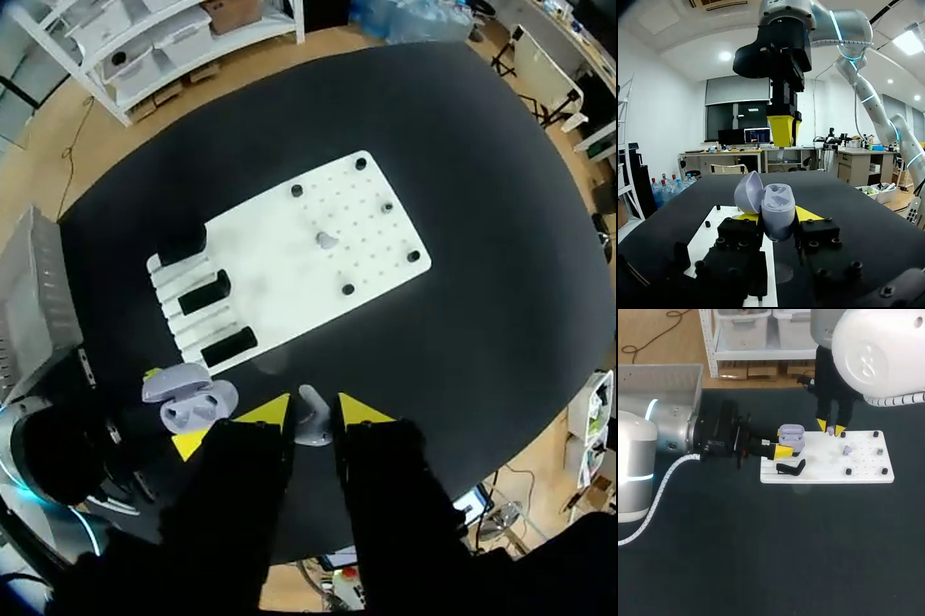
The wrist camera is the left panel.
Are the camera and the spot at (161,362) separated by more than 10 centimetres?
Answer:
Yep
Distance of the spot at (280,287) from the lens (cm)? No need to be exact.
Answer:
Around 28 centimetres
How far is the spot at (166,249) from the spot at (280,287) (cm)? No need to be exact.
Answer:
Around 13 centimetres
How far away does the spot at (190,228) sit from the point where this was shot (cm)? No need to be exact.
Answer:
Around 25 centimetres
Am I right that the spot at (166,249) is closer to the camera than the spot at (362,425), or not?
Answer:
Nope
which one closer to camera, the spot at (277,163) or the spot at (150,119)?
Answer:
The spot at (277,163)
